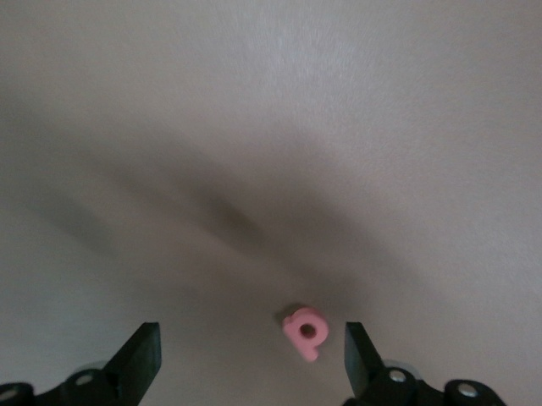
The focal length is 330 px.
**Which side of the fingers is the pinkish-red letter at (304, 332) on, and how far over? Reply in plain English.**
For the pinkish-red letter at (304, 332): 3.0 cm to the right.

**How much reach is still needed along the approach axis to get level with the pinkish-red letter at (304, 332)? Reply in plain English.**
4.5 cm in the pointing direction.

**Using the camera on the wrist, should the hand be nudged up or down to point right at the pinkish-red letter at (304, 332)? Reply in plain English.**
Camera frame says down.

